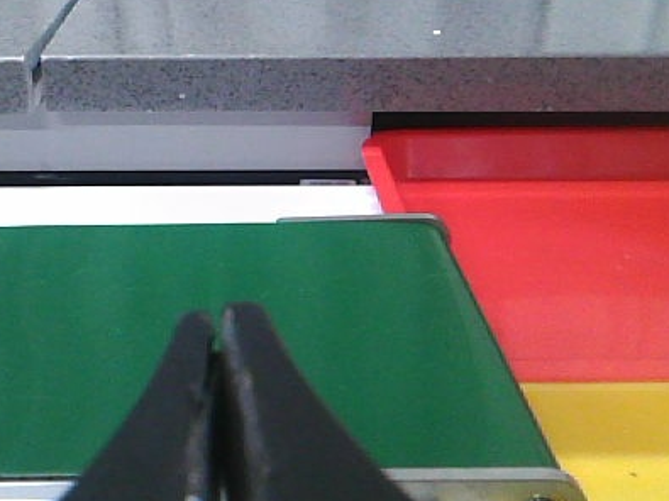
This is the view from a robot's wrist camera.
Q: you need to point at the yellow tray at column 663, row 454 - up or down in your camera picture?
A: Down
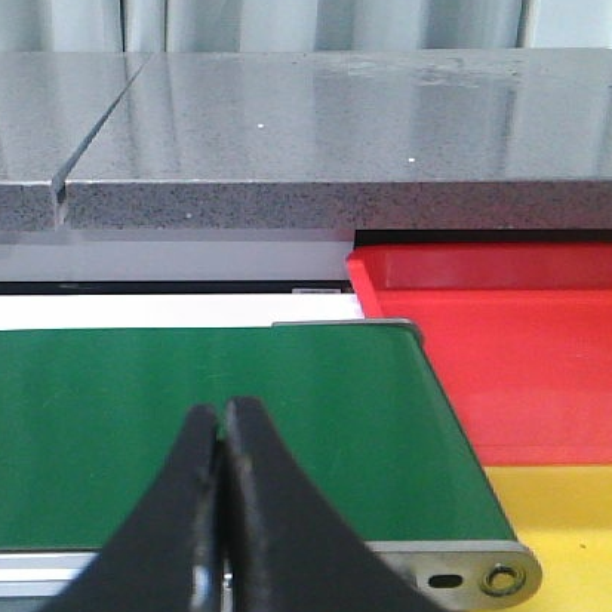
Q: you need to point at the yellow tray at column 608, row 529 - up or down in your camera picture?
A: Down
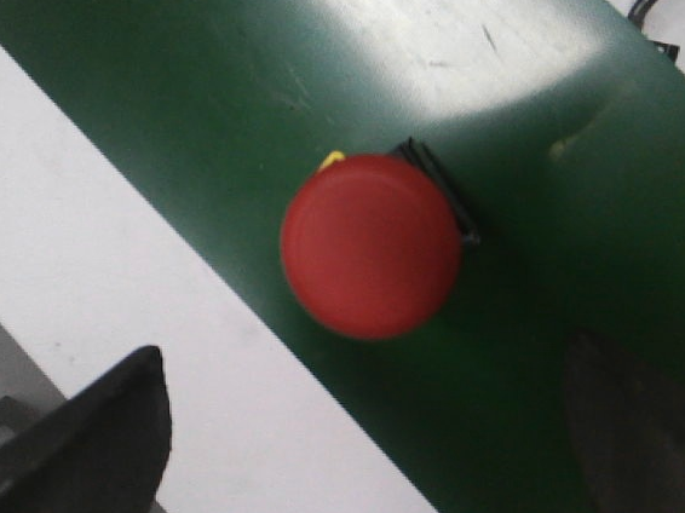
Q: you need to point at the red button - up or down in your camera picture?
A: Up
